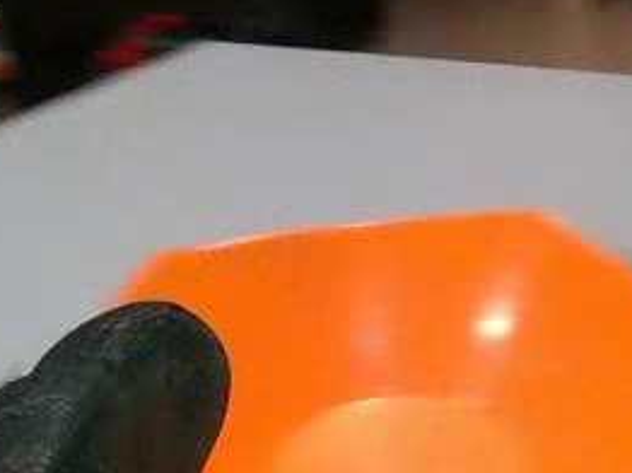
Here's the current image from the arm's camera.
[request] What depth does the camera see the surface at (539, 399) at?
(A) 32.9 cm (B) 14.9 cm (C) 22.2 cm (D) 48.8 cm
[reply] (A)
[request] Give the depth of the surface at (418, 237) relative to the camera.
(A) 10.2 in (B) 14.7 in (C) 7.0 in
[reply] (B)
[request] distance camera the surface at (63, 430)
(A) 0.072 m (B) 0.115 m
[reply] (A)
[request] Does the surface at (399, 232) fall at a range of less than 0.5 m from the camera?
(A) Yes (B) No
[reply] (A)
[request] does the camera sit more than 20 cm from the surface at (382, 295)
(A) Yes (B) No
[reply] (A)
